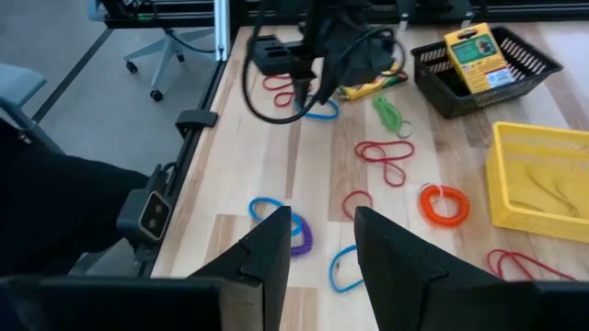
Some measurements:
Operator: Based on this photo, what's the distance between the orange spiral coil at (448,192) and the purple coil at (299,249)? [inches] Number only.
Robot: 7.3
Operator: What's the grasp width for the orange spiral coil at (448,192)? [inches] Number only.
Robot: 2.1
